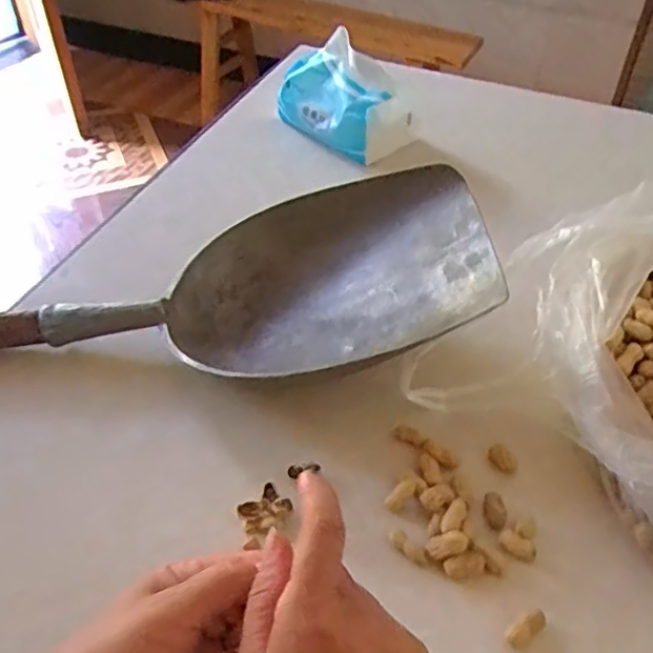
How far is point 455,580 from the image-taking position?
0.384 meters

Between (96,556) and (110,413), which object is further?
(110,413)

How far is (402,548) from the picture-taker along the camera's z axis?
0.395 meters

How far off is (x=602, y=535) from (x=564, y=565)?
0.034m

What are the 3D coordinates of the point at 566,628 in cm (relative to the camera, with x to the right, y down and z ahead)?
(13.7, 17.1, 37.0)

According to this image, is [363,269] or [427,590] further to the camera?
[363,269]

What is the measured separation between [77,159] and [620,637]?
1.722 meters

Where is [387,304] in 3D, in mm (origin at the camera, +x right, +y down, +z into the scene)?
(47, -17, 492)

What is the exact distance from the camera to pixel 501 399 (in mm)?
460

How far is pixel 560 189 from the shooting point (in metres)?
0.730

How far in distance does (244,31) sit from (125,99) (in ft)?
1.892

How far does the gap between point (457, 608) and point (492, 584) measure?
0.026 metres

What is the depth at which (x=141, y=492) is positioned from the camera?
1.421 ft

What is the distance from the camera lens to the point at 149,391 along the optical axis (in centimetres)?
47.2

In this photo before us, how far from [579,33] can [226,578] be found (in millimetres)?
1784

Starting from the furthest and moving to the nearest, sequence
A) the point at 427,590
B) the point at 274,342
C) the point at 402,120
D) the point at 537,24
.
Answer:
the point at 537,24, the point at 402,120, the point at 274,342, the point at 427,590

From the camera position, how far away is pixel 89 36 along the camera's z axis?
6.769ft

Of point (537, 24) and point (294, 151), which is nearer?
point (294, 151)

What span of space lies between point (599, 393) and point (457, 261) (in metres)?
0.142

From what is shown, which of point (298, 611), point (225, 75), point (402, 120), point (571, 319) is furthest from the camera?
point (225, 75)

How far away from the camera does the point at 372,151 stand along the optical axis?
0.678 m

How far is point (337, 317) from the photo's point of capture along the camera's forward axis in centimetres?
50.7

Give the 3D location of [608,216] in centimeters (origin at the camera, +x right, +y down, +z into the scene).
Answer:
(21.5, -8.4, 47.6)
